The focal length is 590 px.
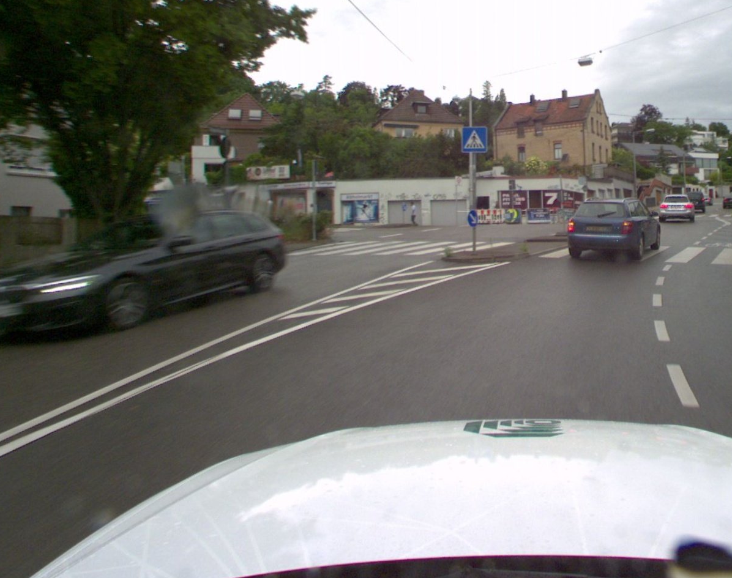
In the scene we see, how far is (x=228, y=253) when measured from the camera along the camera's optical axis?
10257 mm

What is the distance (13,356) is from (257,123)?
59110 millimetres

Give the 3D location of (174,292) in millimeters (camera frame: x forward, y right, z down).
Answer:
(9274, -2539, -16)

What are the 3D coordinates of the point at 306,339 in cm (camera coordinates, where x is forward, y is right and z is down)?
(683, -55, 50)

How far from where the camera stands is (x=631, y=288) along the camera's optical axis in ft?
29.8

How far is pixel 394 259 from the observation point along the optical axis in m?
15.0

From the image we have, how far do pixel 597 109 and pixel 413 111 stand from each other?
75.9 ft

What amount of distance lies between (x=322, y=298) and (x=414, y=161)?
3887 centimetres

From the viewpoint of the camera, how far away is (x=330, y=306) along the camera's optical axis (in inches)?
340

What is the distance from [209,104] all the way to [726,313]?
12731mm

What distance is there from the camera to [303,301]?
31.2 ft

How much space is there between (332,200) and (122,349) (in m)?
37.1

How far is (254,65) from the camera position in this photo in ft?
62.7

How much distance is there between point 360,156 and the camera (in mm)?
48770

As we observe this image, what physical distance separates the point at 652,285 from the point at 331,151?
41909 millimetres

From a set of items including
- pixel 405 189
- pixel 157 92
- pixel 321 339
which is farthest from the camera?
pixel 405 189

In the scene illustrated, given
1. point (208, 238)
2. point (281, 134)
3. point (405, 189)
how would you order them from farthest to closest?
point (281, 134)
point (405, 189)
point (208, 238)

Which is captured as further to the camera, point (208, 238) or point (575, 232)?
point (575, 232)

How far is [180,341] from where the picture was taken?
7.37 meters

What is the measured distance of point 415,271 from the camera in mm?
12216

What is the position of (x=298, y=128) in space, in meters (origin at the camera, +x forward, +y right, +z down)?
(51.00, -5.36, -13.33)

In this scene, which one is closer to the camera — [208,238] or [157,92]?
[208,238]

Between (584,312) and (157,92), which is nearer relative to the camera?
(584,312)
